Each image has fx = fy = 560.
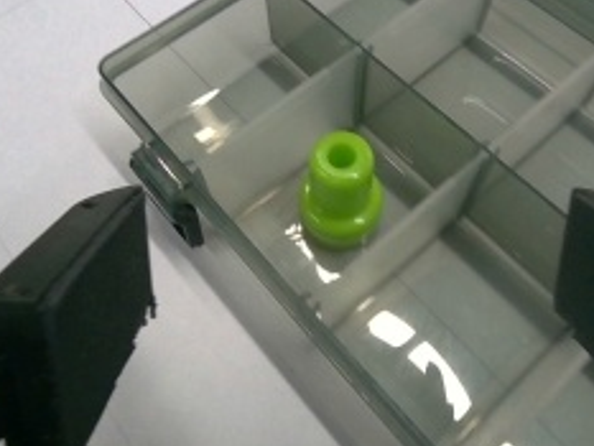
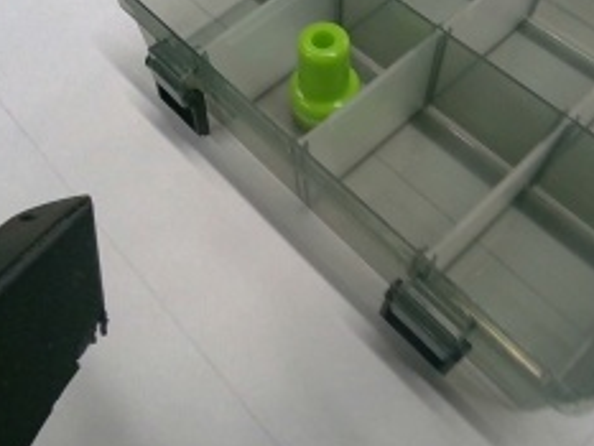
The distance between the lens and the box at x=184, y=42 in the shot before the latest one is 7.0 inches.
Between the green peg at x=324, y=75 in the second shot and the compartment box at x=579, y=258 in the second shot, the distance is 4.1 inches.
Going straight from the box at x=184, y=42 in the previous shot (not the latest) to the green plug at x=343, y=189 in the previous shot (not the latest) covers 3.0 inches.
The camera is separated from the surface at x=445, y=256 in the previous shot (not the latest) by 6.9 inches.
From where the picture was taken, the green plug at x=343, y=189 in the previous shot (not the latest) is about 5.9 inches away.
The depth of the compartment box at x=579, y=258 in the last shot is 7.2 inches.
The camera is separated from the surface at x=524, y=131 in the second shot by 7.0 inches.
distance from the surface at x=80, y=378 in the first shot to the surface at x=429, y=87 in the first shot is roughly 6.6 inches
